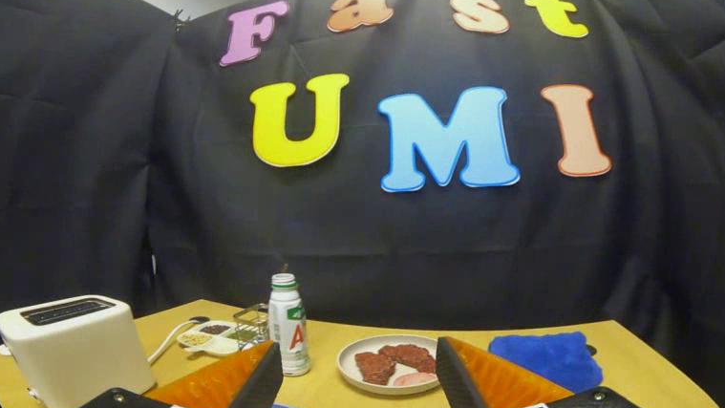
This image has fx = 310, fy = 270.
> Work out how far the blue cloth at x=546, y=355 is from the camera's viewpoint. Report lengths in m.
It's roughly 0.32 m from the lens.
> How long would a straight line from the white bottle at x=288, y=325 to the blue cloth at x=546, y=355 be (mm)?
~388 mm
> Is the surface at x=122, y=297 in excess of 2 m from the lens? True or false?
False.
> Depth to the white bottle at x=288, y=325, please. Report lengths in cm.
Looks like 45 cm.
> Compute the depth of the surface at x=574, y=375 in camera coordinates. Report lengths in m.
That's 0.27 m.
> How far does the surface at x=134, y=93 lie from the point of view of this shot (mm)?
885 mm.
